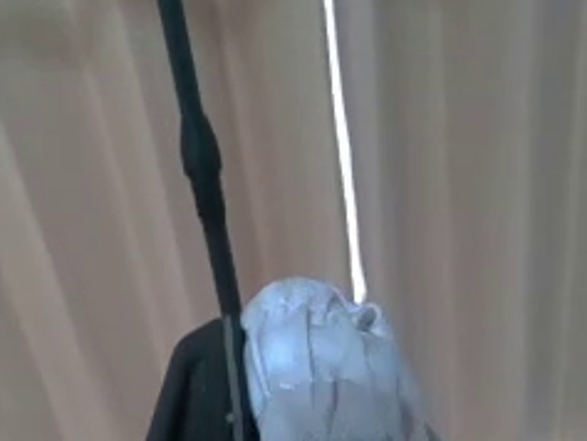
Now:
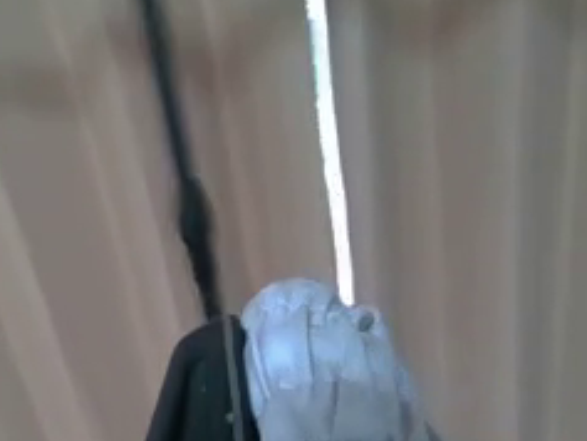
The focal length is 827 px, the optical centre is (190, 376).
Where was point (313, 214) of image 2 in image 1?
[319, 164]
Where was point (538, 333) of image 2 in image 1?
[547, 286]
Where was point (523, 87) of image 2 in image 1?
[533, 28]
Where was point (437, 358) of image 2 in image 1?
[444, 314]
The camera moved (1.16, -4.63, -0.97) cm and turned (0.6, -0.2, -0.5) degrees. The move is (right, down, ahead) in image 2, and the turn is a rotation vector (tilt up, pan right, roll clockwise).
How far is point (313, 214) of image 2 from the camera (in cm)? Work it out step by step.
Same point in image 1: (319, 164)
Lens distortion: small
With the camera's turn undone = (319, 164) rotated by (-0.6, 0.2, 0.5) degrees = (323, 174)
Shift in y = 174 - 214 = -40 px
Pixels from centre = 174 - 376 = -202 px
Depth = (focal length · move down - pixels from centre · move ahead) / shift = (827 · (-4.63) - (-202) · (-0.97)) / (-40) = (-3829.01 - 195.94) / (-40) = -4024.95 / (-40) = 100.6 cm
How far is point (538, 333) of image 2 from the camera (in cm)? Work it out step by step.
Same point in image 1: (547, 286)
Lens distortion: small
With the camera's turn undone = (547, 286) rotated by (-0.6, 0.2, 0.5) degrees = (551, 298)
Shift in y = 298 - 333 = -35 px
Pixels from centre = 298 - 376 = -78 px
Depth = (focal length · move down - pixels from centre · move ahead) / shift = (827 · (-4.63) - (-78) · (-0.97)) / (-35) = (-3829.01 - 75.66) / (-35) = -3904.67 / (-35) = 111.6 cm
